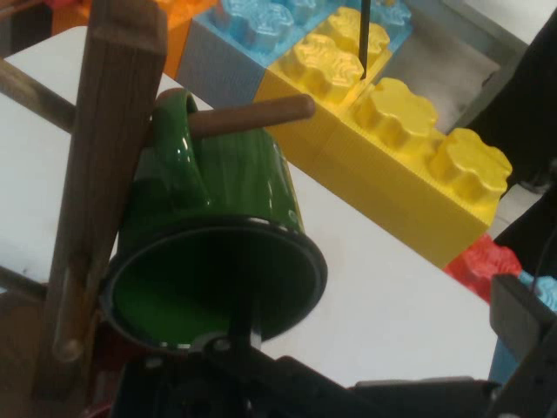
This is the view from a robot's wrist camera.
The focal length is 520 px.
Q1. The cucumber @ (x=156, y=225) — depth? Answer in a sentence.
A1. No cucumber in view, so I can't say.

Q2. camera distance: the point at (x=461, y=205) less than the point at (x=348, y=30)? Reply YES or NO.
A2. YES

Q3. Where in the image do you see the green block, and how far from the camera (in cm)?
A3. I can't see the green block here.

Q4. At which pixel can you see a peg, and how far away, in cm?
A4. (x=252, y=115), 18.6 centimeters

